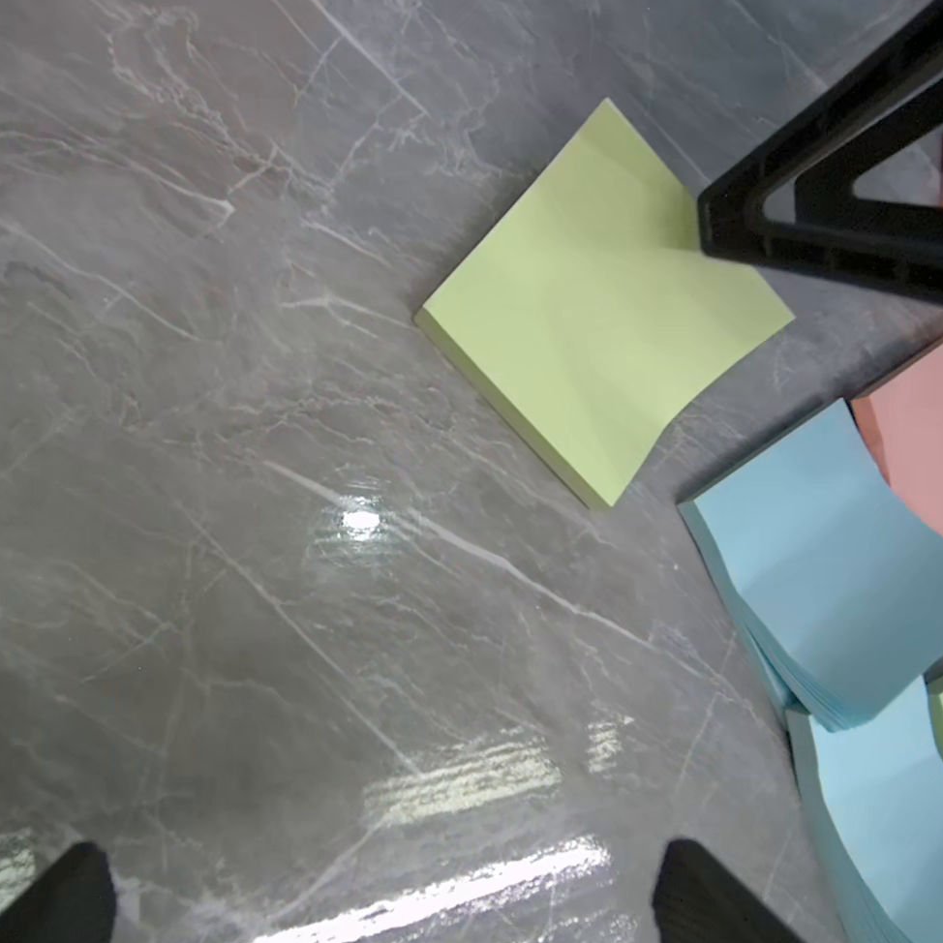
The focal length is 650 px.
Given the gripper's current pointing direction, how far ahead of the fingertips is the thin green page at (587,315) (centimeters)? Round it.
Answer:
Approx. 13 centimeters.
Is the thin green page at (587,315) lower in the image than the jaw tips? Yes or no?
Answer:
No.
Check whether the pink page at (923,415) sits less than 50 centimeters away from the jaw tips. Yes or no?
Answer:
Yes
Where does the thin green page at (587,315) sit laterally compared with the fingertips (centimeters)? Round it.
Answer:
Roughly 6 centimeters right for the thin green page at (587,315).
